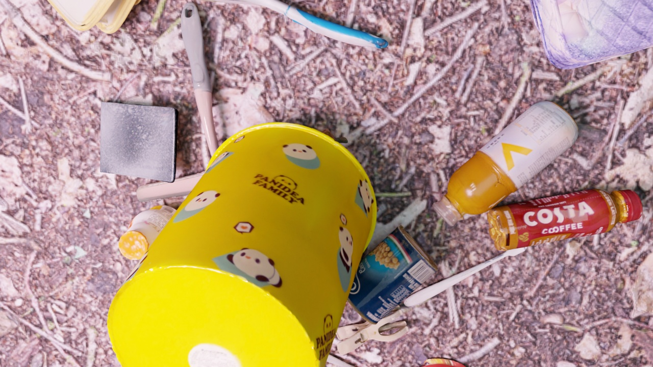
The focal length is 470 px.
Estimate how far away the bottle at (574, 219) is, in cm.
59.2
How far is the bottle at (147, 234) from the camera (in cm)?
60.0
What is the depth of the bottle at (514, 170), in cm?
58.1
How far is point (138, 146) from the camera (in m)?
0.604
